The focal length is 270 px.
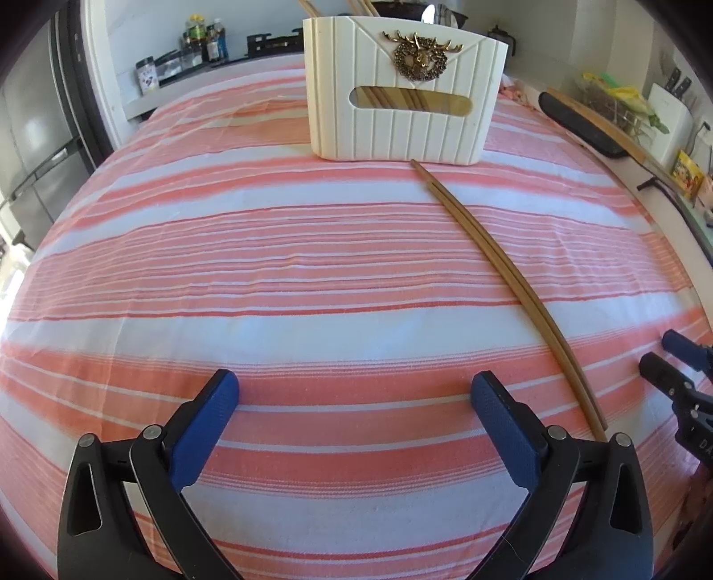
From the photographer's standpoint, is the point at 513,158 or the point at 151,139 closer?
the point at 513,158

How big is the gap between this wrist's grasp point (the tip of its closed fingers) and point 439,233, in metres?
0.096

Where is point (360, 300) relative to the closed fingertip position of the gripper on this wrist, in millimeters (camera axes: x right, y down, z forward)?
(3, -32, 4)

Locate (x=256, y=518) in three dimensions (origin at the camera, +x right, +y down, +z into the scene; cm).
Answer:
(-3.8, 8.7, 7.6)

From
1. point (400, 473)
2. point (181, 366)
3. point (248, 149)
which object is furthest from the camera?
point (248, 149)

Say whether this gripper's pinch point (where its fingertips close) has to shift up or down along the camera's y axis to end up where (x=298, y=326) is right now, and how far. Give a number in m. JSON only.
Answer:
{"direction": "up", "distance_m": 0.020}

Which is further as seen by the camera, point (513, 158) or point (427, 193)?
point (513, 158)

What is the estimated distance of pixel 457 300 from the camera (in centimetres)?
13.4

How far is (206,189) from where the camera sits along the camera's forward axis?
19.2cm

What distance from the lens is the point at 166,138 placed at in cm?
28.4

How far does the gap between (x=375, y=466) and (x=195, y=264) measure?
0.478ft

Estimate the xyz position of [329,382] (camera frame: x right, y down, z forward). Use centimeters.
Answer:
(-1.1, 3.6, 11.1)

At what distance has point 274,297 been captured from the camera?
0.441 ft

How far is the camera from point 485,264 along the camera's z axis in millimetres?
149

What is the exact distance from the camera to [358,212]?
0.171 meters

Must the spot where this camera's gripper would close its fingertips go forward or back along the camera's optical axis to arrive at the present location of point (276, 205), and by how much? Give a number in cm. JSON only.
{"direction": "forward", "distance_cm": 4.5}

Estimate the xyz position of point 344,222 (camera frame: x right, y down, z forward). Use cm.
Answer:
(-0.6, -4.5, 16.6)

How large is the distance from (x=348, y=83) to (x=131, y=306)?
0.210m

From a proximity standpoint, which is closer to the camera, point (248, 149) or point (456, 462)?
point (456, 462)

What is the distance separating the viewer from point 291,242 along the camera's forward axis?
0.156m

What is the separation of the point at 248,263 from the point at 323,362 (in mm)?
73

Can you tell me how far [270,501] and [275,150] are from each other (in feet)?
0.861

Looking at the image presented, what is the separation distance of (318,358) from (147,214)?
0.197 meters

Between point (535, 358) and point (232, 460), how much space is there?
0.148 meters

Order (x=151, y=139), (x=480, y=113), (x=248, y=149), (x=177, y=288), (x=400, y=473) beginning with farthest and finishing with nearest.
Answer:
(x=151, y=139) > (x=248, y=149) > (x=480, y=113) > (x=177, y=288) > (x=400, y=473)

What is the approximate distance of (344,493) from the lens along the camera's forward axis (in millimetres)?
85

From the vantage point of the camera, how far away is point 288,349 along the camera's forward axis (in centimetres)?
11.9
